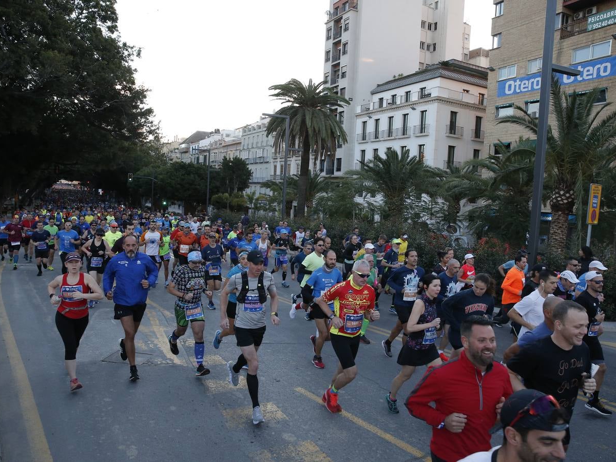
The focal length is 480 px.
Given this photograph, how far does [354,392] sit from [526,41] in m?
32.2

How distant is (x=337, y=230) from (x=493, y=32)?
2166 centimetres

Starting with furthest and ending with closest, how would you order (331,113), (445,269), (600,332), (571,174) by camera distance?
(331,113) > (571,174) > (445,269) > (600,332)

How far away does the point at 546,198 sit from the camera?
1702 centimetres

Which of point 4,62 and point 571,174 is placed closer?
point 571,174

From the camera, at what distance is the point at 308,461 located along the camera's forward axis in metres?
4.45

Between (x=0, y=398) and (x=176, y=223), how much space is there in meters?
18.9

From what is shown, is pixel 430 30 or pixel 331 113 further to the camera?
pixel 430 30

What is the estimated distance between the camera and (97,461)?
436 cm

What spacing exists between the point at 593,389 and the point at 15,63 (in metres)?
28.8

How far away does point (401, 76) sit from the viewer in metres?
47.4

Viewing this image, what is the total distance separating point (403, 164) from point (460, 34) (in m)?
41.0

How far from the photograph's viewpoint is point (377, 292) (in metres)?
11.5

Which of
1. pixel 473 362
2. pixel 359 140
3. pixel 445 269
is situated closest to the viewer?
pixel 473 362

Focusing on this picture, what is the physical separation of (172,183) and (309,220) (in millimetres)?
41449

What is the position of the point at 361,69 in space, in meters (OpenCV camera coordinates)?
(5.79, -17.63, 52.38)

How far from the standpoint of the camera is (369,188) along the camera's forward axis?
2617 centimetres

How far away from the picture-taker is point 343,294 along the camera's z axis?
5.78m

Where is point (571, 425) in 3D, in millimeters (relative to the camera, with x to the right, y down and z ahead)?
(3016, 2227, 5475)

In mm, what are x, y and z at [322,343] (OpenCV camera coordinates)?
(224, 1715, 7333)

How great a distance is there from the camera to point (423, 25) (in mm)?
58311

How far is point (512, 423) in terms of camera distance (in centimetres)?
201

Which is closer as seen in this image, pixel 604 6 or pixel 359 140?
pixel 604 6
